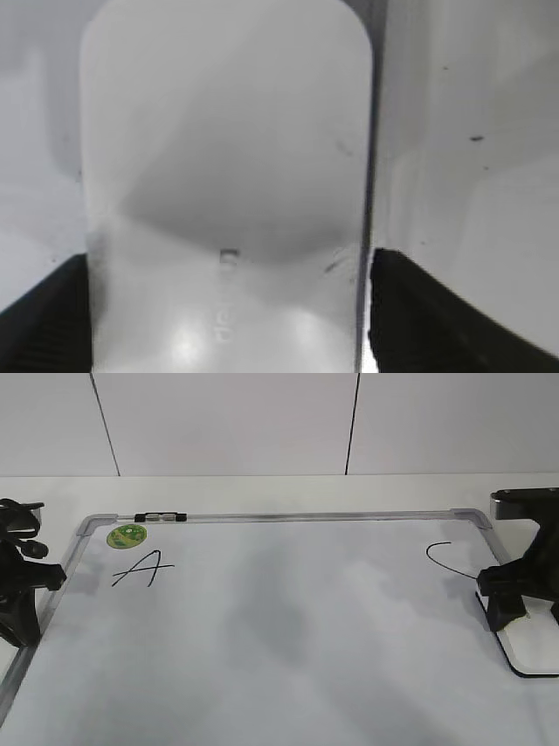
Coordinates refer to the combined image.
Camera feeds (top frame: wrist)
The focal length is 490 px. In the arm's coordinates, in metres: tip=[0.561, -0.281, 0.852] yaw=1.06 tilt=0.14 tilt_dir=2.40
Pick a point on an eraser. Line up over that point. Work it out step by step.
Eraser: at (226, 138)
Spot straight below the gripper: (234, 283)
Offset right in the picture ≈ -0.002 m
Offset up in the picture ≈ 0.038 m
Picture right, in the arm's axes = (cos(yaw), sin(yaw)) = (cos(1.06), sin(1.06)) = (0.489, 0.872)
Picture up, in the arm's axes = (-sin(yaw), cos(yaw)) = (-0.872, 0.489)
Move = offset right · picture right + offset up · picture up = -0.002 · (0.489, 0.872) + 0.038 · (-0.872, 0.489) = (-0.034, 0.017) m
New position = tip + move = (0.561, -0.281) + (-0.034, 0.017) = (0.527, -0.264) m
Length of the move = √((-0.034)² + 0.017²) = 0.038 m
Lined up to begin with (within 0.02 m)? 0.038 ≥ 0.02, so no
